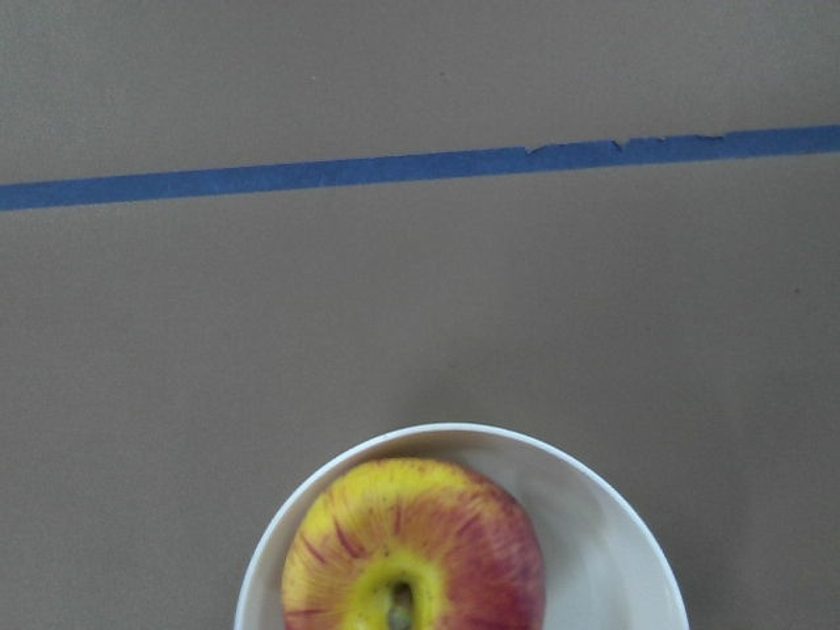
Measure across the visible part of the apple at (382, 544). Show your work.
Physical size ≈ 6.7 cm
Edges: (292, 544), (538, 544)
Size in the image = 538 - 292 = 246 px
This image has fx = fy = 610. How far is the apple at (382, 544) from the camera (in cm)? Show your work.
Depth = focal length · physical size / size in the image = 610 · 6.7 / 246 = 16.6 cm
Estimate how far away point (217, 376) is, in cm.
21.7
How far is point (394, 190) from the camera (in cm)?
21.8
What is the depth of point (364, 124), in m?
0.22
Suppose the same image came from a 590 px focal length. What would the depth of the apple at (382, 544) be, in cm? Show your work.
Depth = focal length · physical size / size in the image = 590 · 6.7 / 246 = 16.1 cm
